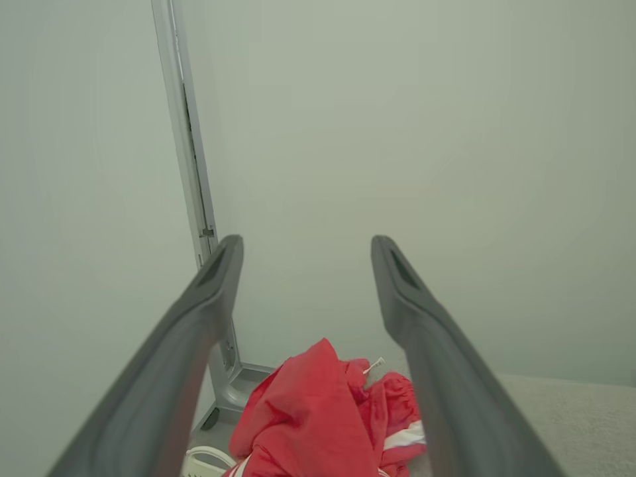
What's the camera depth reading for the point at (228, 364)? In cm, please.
91.6 centimeters
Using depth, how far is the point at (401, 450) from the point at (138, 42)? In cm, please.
73.2 centimeters
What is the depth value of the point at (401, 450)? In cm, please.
31.2 centimeters
